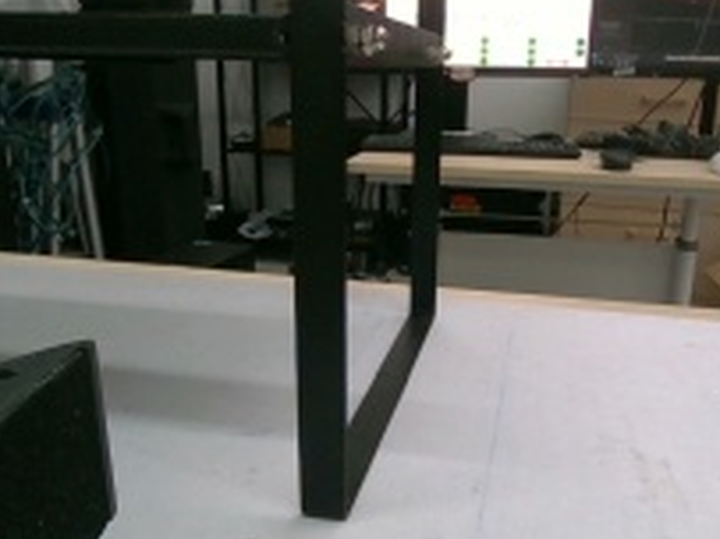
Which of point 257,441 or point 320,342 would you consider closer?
point 320,342

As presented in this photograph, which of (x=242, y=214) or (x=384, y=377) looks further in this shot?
(x=242, y=214)

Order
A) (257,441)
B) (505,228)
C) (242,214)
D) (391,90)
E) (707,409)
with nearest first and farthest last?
(257,441) → (707,409) → (505,228) → (391,90) → (242,214)

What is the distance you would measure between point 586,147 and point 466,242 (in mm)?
393

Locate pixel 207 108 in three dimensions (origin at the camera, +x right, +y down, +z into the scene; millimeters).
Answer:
(-632, -672, 3333)

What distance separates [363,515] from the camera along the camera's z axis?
238mm

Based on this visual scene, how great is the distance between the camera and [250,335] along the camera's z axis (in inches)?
15.80

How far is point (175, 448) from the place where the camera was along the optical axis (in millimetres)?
282

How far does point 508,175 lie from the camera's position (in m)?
1.309

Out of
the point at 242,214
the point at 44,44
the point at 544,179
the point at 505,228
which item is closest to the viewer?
the point at 44,44

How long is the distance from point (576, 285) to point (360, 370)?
1.545 m

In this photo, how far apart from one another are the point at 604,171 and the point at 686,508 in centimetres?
117.7

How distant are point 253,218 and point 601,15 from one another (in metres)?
2.042

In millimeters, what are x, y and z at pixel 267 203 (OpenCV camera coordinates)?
(-412, -294, 3574)

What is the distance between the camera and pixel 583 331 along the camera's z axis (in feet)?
1.337

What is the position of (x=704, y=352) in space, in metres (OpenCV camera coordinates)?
(0.174, 0.042, 0.377)

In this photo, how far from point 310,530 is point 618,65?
62.76 inches

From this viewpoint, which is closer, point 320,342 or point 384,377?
point 320,342

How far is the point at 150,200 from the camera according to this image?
250.2 cm

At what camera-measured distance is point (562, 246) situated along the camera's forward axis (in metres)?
1.793

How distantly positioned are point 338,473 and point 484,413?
0.100 meters

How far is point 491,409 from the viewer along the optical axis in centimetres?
31.3

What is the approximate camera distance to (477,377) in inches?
13.64
